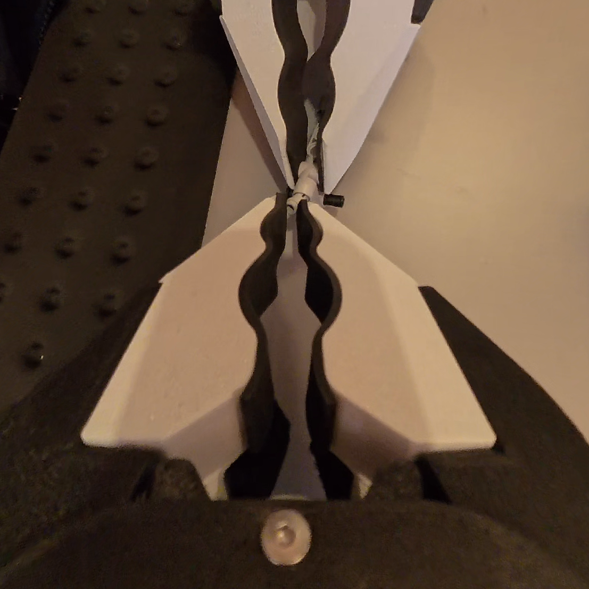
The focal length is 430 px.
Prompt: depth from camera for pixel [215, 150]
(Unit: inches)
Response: approximately 7.8in

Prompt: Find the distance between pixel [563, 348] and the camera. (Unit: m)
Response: approximately 0.176m

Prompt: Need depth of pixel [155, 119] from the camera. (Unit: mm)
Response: approximately 185mm

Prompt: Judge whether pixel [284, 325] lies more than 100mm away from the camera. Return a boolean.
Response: true

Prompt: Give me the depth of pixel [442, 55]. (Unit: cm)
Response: approximately 20.7cm

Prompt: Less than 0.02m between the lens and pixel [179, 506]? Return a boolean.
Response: false

